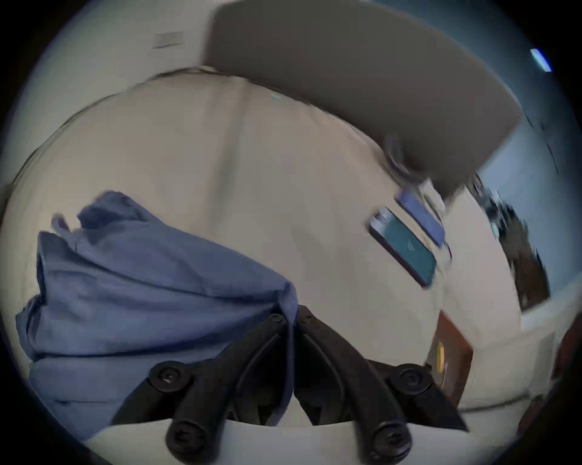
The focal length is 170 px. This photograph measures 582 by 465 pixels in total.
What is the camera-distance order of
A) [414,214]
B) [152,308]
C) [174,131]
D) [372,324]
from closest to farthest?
[152,308]
[372,324]
[174,131]
[414,214]

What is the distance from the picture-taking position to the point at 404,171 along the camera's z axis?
0.352 m

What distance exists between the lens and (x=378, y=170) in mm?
350

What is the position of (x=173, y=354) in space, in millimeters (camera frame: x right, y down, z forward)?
(-94, 97, 94)

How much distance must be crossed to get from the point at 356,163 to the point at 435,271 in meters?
0.264

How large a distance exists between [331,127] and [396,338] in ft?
1.589

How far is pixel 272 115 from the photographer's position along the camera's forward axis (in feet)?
1.169

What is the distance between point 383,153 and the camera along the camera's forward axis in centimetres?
37.4

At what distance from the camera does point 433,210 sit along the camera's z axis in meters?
0.362

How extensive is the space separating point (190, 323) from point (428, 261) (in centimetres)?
33.1

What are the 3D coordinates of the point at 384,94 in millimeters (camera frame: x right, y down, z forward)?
(269, -402, 340)

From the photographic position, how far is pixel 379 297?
0.184m

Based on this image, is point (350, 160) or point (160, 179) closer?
point (160, 179)

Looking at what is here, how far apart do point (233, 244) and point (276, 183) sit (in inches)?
4.34

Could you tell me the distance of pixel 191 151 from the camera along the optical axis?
0.223 meters

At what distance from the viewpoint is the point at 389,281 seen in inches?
7.87

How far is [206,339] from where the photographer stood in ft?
0.347

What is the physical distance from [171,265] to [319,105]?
627 mm

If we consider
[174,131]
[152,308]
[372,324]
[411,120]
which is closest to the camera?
[152,308]

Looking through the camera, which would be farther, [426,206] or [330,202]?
[426,206]

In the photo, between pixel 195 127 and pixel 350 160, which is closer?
pixel 195 127

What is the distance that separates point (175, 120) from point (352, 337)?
1.583 ft

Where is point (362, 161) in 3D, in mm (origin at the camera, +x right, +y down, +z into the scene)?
(162, -164, 350)
